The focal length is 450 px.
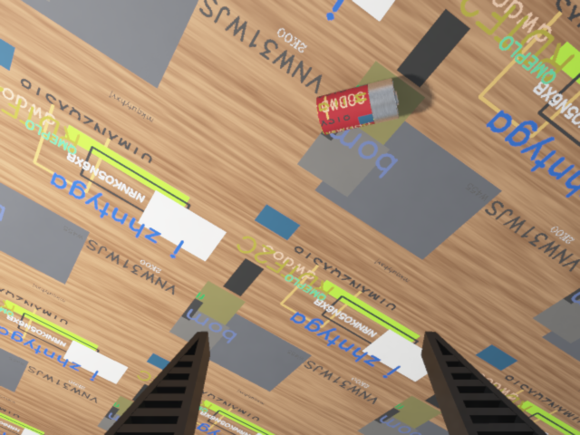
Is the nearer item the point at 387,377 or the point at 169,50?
the point at 169,50

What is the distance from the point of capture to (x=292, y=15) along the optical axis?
0.936 ft

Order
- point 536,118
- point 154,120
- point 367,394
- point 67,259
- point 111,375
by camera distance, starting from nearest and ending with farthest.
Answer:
point 536,118, point 154,120, point 67,259, point 367,394, point 111,375

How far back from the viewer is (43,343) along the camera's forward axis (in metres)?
0.523

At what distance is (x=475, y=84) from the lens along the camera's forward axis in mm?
292

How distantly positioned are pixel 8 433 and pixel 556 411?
723 mm

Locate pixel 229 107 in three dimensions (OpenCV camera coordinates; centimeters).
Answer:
(-4.4, -8.0, 32.6)

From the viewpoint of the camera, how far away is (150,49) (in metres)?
0.311

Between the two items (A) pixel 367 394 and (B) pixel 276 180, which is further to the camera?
(A) pixel 367 394

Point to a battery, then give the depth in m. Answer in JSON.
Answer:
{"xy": [357, 107], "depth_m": 0.286}

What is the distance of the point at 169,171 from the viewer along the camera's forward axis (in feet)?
1.196

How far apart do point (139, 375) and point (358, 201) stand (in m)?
0.352

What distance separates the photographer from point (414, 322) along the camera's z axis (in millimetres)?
417

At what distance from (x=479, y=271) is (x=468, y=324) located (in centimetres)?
6.3

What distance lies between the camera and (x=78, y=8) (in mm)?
303

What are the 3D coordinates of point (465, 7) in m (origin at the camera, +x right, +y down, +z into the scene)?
(0.105, -0.125, 0.269)

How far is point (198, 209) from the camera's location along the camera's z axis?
38.2cm

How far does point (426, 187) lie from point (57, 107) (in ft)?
0.945
